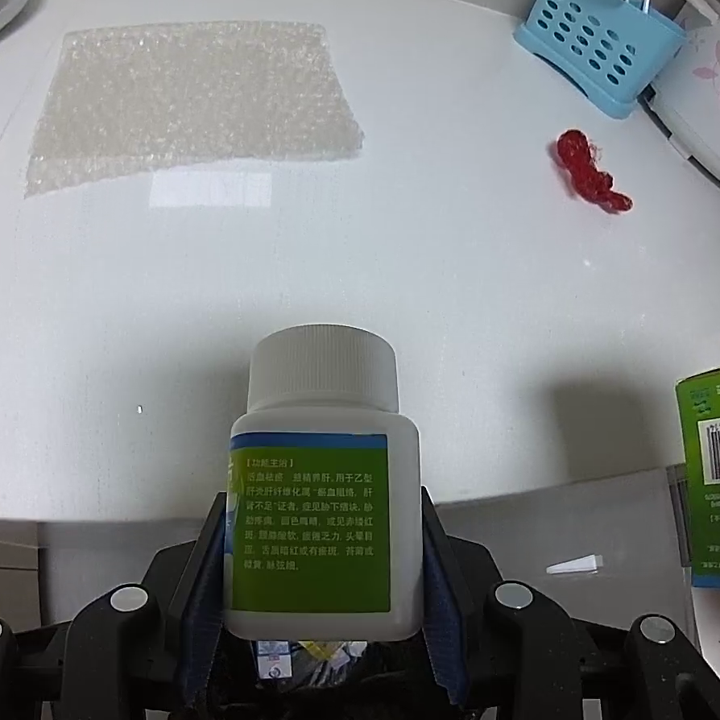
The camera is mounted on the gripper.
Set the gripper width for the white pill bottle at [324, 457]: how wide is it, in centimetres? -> Roughly 3.8 centimetres.
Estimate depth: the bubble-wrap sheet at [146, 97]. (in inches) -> 11.5 inches from the camera.
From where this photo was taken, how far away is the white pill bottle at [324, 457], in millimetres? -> I'd say 95 millimetres.
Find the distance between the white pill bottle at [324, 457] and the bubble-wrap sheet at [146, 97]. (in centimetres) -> Approximately 32.0 centimetres.
